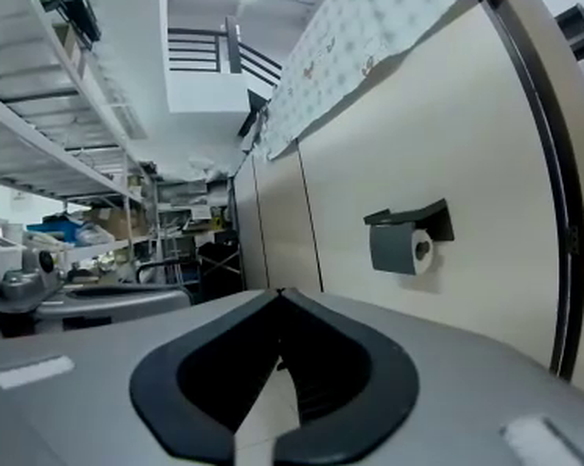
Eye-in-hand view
**Question:** What's the z-distance of the toilet paper roll at pixel x=418, y=247 from the camera?
(A) 60.1 inches (B) 19.5 inches (C) 34.2 inches
**Answer:** (B) 19.5 inches

**Question:** Depth check: which is nearer the camera, the point at x=176, y=50 or the point at x=409, y=235?
(A) the point at x=176, y=50 (B) the point at x=409, y=235
**Answer:** (B) the point at x=409, y=235

**Question:** Camera-to-point at x=224, y=222 range?
(A) 144.9 inches (B) 251.8 inches
**Answer:** (A) 144.9 inches

**Question:** Please identify which of the point at x=198, y=41 and the point at x=442, y=288 is nearest the camera.
(A) the point at x=442, y=288 (B) the point at x=198, y=41
**Answer:** (A) the point at x=442, y=288

**Question:** From the camera, how far is the point at x=318, y=233?
(A) 26.0 inches (B) 10.5 inches (C) 41.0 inches (D) 16.5 inches
**Answer:** (C) 41.0 inches

